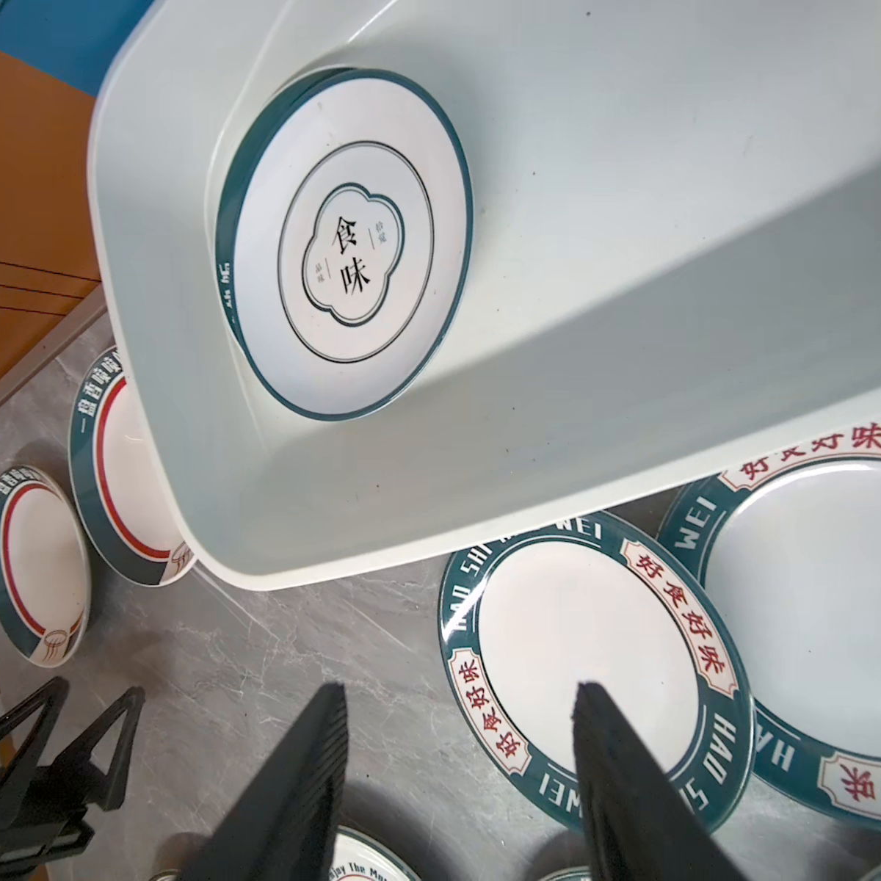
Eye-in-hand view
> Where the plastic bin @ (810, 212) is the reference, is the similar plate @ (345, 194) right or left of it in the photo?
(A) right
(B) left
B
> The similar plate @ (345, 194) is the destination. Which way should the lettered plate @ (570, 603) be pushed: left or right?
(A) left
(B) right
A
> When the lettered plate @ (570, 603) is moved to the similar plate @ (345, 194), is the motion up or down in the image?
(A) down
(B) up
B
